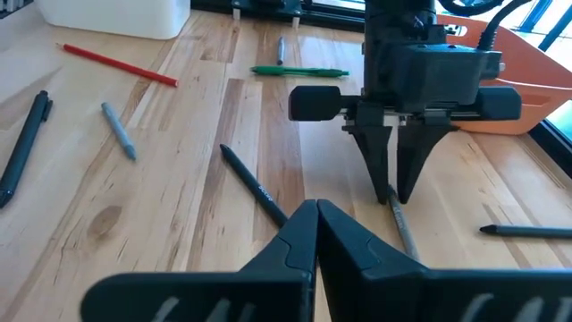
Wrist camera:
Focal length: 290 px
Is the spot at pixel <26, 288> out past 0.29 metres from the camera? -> no
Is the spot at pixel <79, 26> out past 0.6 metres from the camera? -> no
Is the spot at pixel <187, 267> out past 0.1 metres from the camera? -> yes
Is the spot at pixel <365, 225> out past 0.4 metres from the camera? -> no
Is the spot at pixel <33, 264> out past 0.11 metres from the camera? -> yes
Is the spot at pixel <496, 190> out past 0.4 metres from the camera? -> no
